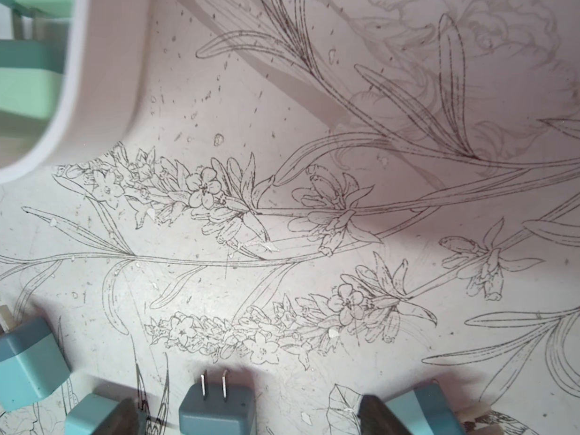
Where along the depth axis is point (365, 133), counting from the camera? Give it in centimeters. 17.0
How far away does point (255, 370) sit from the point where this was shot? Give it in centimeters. 19.0
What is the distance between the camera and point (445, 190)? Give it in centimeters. 17.1
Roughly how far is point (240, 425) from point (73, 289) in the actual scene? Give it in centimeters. 13.5
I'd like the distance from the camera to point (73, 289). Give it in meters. 0.192
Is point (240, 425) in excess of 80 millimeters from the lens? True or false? true
